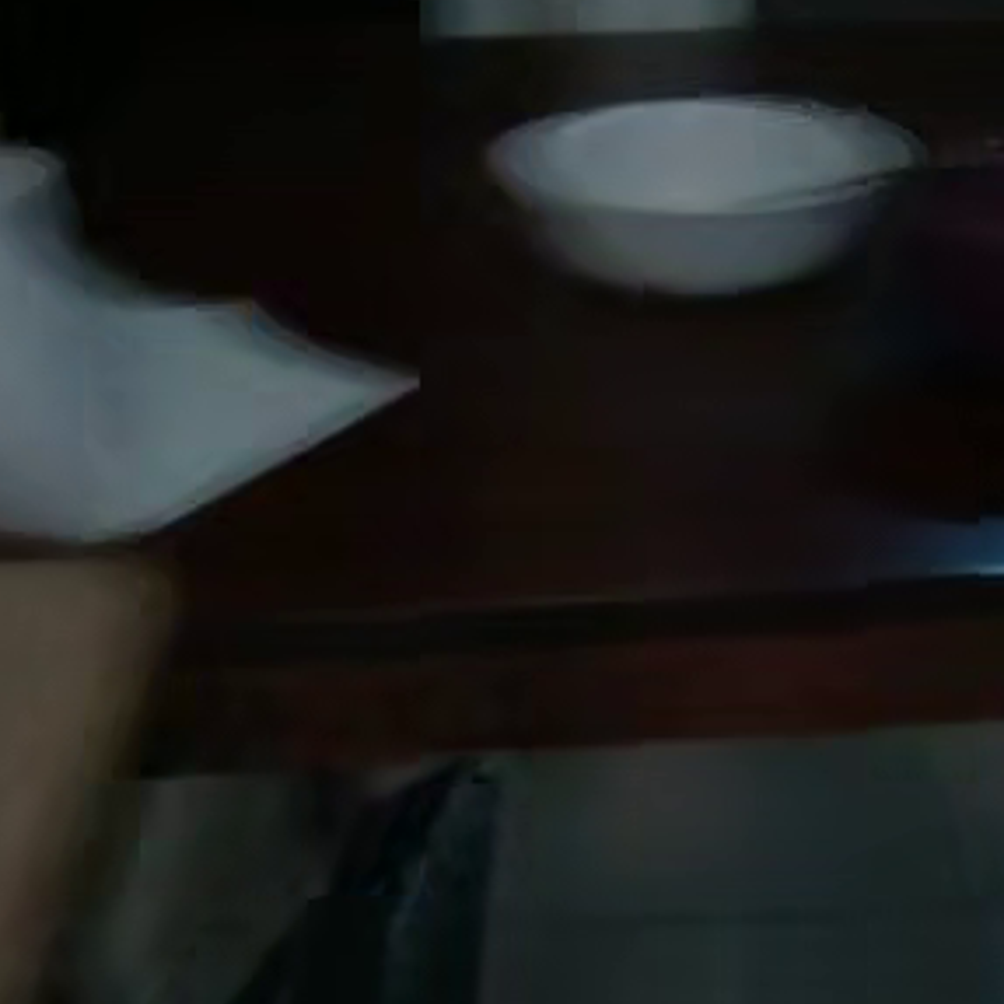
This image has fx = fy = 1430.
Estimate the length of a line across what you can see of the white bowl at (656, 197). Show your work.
Actual span ≈ 14.9 cm
Opposite edges: (515, 197), (879, 197)
Span in the image = 879 - 515 = 364 px
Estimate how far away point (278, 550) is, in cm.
44.0
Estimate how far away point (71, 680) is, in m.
0.353
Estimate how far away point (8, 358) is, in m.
0.426
